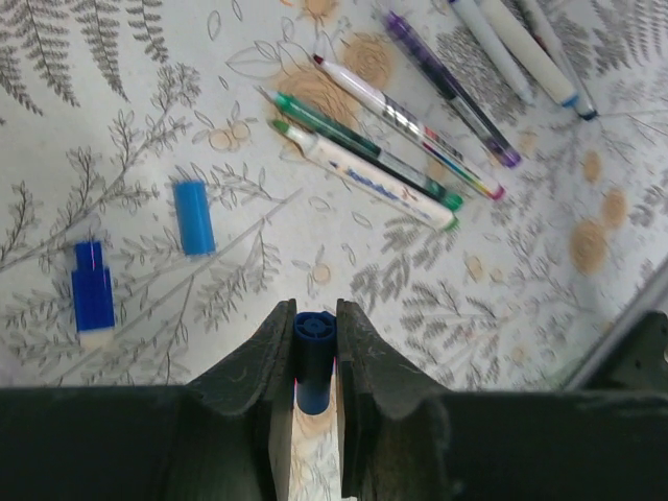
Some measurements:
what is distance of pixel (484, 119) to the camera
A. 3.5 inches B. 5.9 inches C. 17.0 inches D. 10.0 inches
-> D.
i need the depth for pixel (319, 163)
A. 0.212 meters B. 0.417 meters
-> A.
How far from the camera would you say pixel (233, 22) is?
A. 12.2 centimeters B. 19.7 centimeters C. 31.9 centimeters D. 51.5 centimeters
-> B.
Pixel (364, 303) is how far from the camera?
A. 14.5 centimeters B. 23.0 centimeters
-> B.
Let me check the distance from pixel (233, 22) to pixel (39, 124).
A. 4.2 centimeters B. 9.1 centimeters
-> B.
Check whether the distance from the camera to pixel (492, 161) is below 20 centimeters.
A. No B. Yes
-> A.
